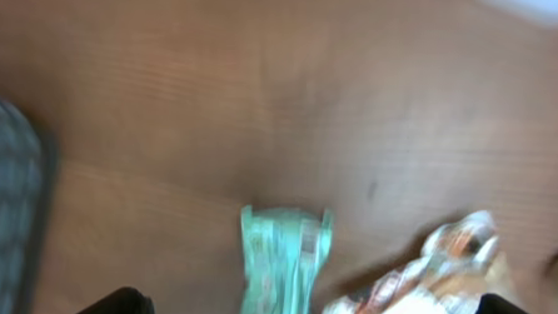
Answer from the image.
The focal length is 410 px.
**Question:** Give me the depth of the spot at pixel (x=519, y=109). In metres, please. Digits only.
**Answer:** 0.329

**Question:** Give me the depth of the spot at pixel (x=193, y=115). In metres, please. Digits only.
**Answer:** 0.361

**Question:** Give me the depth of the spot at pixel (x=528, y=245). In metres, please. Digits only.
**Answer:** 0.322

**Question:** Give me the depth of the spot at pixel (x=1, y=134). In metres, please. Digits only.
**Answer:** 0.295

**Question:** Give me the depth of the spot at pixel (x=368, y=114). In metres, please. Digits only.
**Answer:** 0.344

